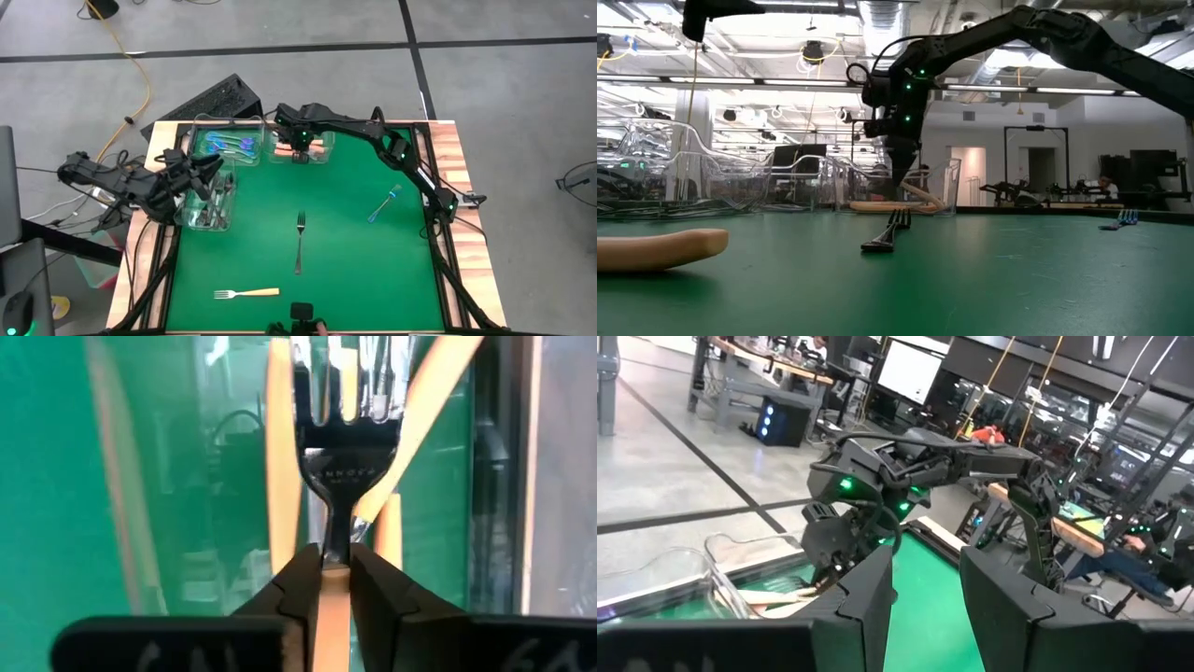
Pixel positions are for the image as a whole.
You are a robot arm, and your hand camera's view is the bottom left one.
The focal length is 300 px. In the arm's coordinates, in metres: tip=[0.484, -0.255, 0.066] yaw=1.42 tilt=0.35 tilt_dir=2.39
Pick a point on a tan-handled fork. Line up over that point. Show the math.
Tan-handled fork: at (346, 467)
Spot straight below the gripper: (330, 557)
Error right in the picture ~ 0.000 m
Error up in the picture ~ 0.031 m
Picture right, in the arm's axes = (cos(yaw), sin(yaw)) = (cos(1.42), sin(1.42)) = (0.150, 0.989)
Picture up, in the arm's axes = (-sin(yaw), cos(yaw)) = (-0.989, 0.150)
Move = error right * picture right + error up * picture up = 0.000 * (0.150, 0.989) + 0.031 * (-0.989, 0.150) = (-0.031, 0.005) m
Target = tip + move = (0.484, -0.255) + (-0.031, 0.005) = (0.453, -0.250) m
Length of the move = sqrt((-0.031)**2 + 0.005**2) = 0.031 m
Already lined up (within 0.02 m)? 0.031 >= 0.02, so no
